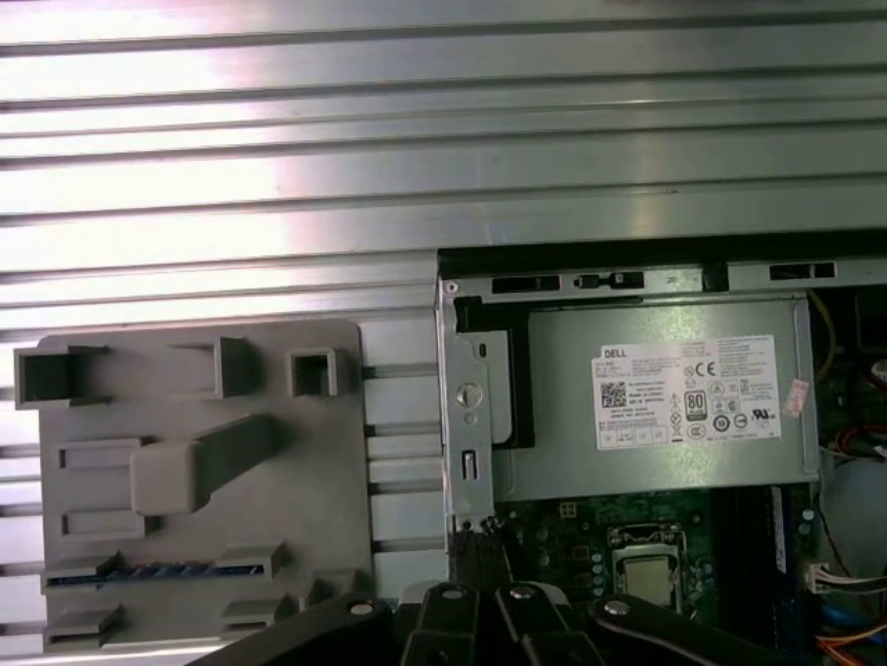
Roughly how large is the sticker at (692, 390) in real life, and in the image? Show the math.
True size: about 7.7 cm
Edges: (594, 398), (776, 385)
Apparent size = sqrt((776 - 594)^2 + (398 - 385)^2) = 182 px
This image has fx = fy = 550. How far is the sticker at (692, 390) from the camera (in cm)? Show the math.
Distance = focal length * true size / apparent size = 550 * 7.7 / 182 = 23.3 cm
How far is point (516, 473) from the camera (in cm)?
22.2
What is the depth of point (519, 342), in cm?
21.3
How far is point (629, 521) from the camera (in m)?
0.363
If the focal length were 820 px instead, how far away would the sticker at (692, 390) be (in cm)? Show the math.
Distance = focal length * true size / apparent size = 820 * 7.7 / 182 = 34.7 cm
